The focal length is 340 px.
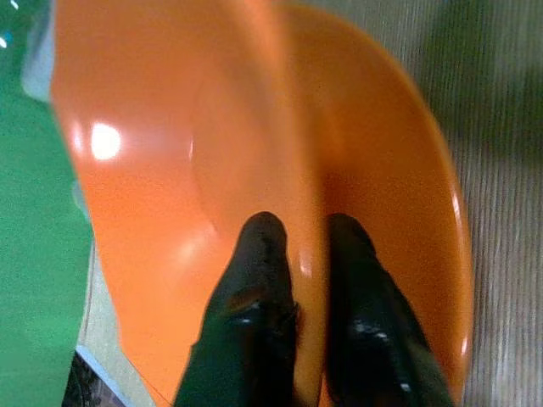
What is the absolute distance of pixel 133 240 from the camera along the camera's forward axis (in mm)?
212

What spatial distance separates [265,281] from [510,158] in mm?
83

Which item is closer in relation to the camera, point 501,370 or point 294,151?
point 294,151

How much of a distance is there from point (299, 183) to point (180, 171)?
13.3 cm

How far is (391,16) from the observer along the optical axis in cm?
12.5

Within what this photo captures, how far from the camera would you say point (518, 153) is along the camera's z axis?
98 millimetres

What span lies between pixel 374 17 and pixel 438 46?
0.027 m

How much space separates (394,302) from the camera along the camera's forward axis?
0.062 metres

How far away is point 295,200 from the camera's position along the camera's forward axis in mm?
74

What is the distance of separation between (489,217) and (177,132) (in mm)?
149

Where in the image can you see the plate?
[399, 195]

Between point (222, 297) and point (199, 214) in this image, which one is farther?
point (199, 214)

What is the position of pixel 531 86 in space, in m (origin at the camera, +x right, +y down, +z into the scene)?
(0.075, -0.033, 0.099)

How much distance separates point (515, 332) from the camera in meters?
0.093

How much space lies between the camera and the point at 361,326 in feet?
0.193

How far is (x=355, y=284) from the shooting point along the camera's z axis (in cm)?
6.4

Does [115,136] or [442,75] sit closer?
[442,75]

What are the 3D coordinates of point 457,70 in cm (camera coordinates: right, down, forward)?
(6.1, -4.2, 11.2)
